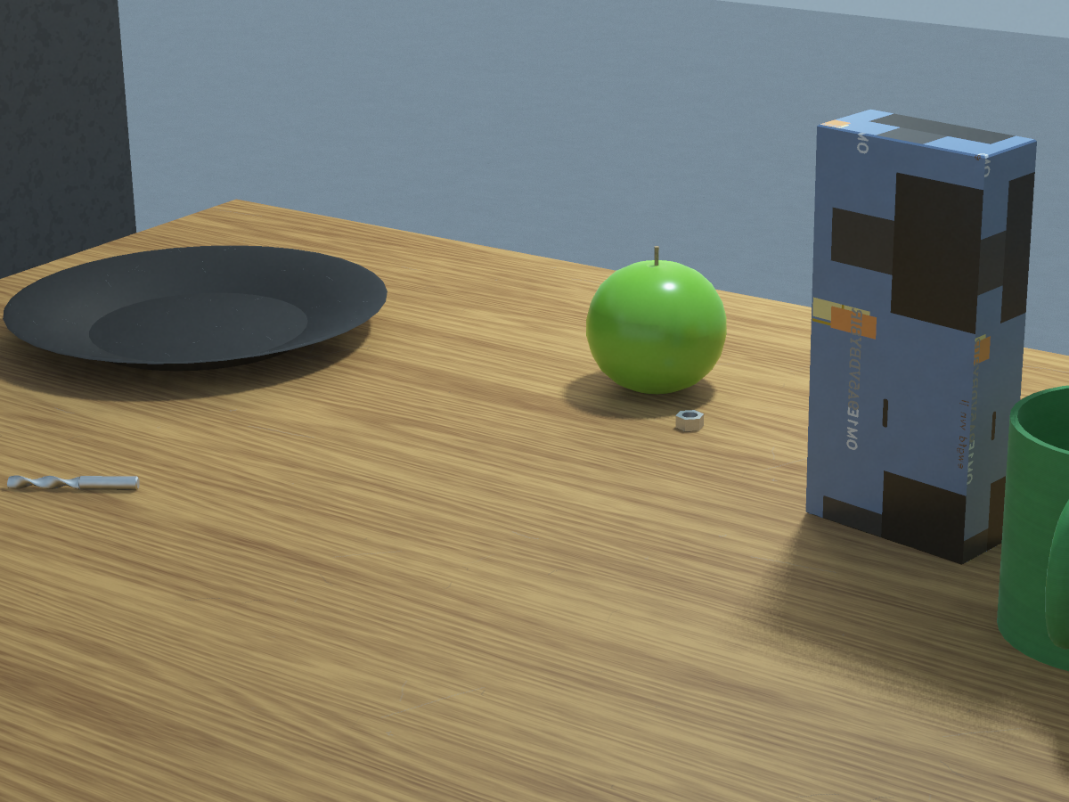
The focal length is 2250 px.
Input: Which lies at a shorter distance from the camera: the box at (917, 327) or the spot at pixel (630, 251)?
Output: the box at (917, 327)
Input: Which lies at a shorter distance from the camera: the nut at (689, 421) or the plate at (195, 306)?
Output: the nut
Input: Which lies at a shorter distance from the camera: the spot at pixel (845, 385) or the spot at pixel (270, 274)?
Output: the spot at pixel (845, 385)
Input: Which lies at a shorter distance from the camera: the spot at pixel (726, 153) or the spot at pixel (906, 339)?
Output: the spot at pixel (906, 339)
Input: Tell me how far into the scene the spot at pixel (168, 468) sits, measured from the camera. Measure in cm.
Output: ~111.8 cm
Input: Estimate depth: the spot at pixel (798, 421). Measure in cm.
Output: ~116.4 cm
